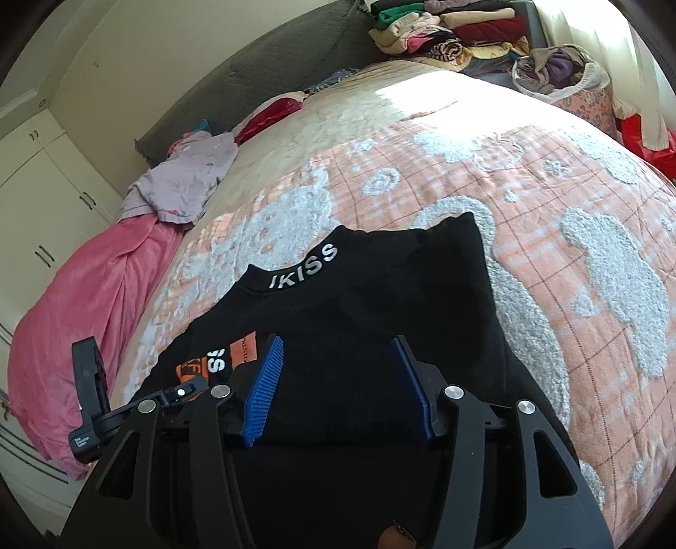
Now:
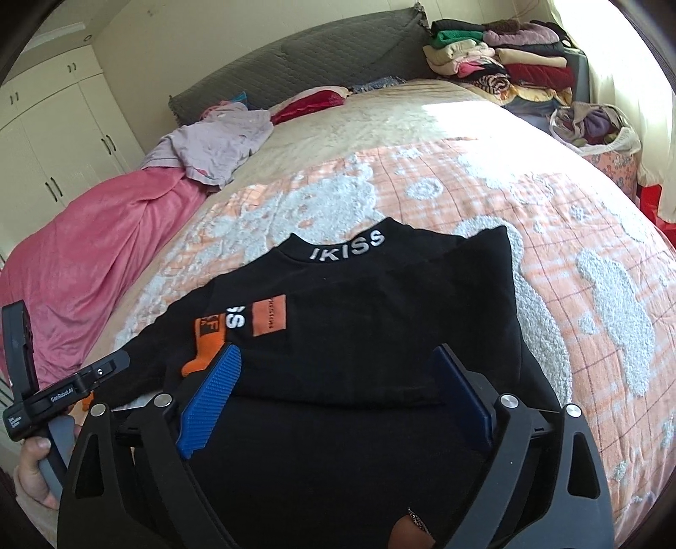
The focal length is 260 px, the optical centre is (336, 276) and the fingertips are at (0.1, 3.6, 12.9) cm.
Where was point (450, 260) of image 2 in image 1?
[414, 262]
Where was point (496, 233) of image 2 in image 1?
[461, 222]
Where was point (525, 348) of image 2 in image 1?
[509, 350]
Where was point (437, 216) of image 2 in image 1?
[394, 210]
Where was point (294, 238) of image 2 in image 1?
[252, 269]
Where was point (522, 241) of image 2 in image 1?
[492, 218]
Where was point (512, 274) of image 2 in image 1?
[484, 262]
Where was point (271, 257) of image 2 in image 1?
[235, 293]
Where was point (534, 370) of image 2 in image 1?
[522, 377]
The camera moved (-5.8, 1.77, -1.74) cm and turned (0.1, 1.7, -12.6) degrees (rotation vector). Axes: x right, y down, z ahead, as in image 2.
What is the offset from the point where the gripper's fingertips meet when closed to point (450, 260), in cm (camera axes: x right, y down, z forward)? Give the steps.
Match in image 1: (414, 262)
Lens distortion: too large to triangulate
Depth by eye ≈ 24.6 cm
Right of the camera ≈ 11.6 cm
Down from the camera ≈ -1.6 cm
From the fingertips = (right, down, depth) - fingertips = (11.6, -1.6, 24.6) - (0.1, 3.6, 12.9) = (11.5, -5.2, 11.7) cm
Between the fingers? no
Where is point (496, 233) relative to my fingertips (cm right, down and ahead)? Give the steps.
Match in image 1: (461, 222)
Lens distortion: too large to triangulate
Depth by eye ≈ 22.7 cm
Right of the camera ≈ 16.4 cm
Down from the camera ≈ -4.4 cm
From the fingertips = (right, down, depth) - fingertips = (16.4, -4.4, 22.7) - (0.1, 3.6, 12.9) = (16.3, -8.0, 9.8) cm
Between the fingers? no
